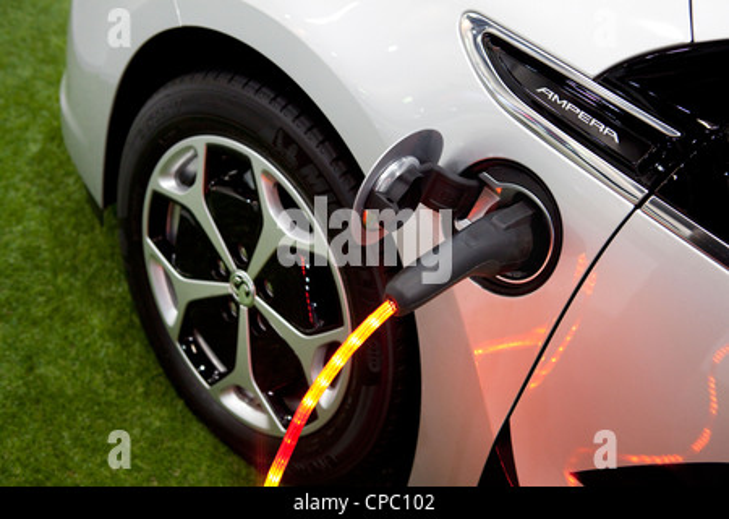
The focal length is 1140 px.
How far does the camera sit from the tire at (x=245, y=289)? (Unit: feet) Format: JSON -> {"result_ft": 5.5}
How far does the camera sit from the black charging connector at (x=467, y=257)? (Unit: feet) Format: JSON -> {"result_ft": 4.3}
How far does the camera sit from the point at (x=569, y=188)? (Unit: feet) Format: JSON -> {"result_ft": 4.3}
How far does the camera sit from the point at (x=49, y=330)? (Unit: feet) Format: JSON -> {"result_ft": 6.5}
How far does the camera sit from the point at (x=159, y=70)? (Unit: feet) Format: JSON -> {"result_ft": 5.8}
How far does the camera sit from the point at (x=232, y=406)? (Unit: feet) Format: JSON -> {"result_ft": 6.0}
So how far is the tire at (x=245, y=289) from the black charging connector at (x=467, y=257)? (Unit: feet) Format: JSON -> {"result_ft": 1.5}
